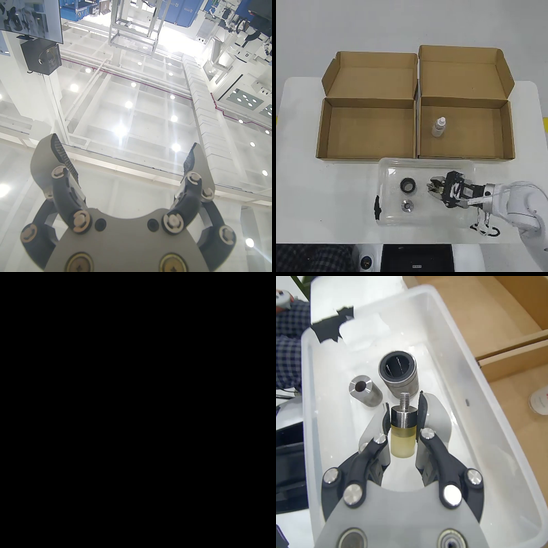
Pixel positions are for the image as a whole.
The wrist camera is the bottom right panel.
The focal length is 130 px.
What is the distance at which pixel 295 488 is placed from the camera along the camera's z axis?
47.8 cm

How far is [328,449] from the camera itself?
225 millimetres

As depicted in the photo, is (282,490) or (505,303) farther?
(282,490)

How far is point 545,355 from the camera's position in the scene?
178 mm

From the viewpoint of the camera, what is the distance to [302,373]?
15.4 cm

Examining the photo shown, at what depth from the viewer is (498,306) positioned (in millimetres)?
249

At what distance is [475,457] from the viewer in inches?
7.77

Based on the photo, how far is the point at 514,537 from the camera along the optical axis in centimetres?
16.7

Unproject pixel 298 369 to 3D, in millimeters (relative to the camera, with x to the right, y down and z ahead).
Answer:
(-367, -135, 391)

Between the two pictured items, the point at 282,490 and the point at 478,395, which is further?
the point at 282,490

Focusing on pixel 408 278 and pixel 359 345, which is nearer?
pixel 359 345

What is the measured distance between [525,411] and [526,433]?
3.4 cm

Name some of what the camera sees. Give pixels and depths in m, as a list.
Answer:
- threaded stud [402, 421]: 0.113 m
- bin [454, 354]: 0.159 m

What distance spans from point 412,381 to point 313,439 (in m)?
0.13

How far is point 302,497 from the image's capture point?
0.48m

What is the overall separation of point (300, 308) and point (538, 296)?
664 millimetres

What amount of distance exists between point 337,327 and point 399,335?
0.322 ft

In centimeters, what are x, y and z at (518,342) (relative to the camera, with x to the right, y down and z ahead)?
(13.8, -9.0, 16.1)
